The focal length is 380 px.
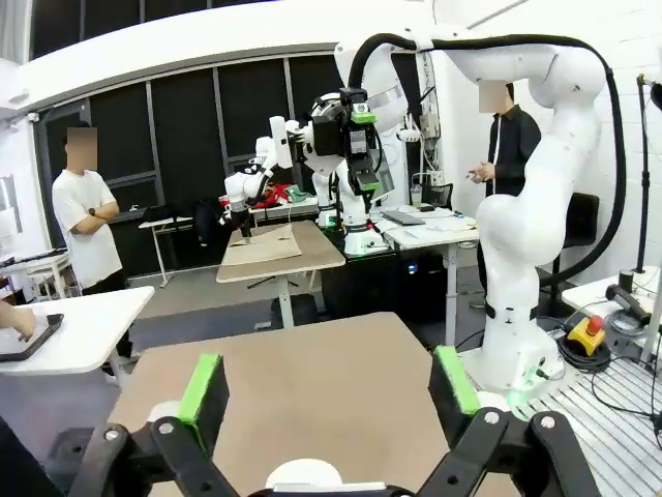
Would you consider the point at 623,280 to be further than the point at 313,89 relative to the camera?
No

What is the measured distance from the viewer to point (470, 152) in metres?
3.841

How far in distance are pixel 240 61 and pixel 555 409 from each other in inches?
183.63

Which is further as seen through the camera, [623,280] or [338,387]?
[623,280]

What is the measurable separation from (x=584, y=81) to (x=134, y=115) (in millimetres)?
4913

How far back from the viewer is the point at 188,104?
4203 mm

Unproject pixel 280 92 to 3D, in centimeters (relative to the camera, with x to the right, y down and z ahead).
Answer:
(-60.5, -201.4, 433.0)

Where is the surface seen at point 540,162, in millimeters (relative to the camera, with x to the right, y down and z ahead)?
(386, -170, 597)

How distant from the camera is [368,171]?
47.9 centimetres

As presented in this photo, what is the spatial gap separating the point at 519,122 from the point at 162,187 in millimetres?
4082

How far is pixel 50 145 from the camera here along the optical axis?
402.0 centimetres

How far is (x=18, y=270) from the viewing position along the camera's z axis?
2819 mm

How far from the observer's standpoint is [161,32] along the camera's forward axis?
356.2 cm

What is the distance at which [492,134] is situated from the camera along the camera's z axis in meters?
2.224

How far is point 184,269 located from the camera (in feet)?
15.018

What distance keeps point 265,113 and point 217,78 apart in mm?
770

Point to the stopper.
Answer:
[303,476]

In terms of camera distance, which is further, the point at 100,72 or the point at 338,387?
the point at 100,72
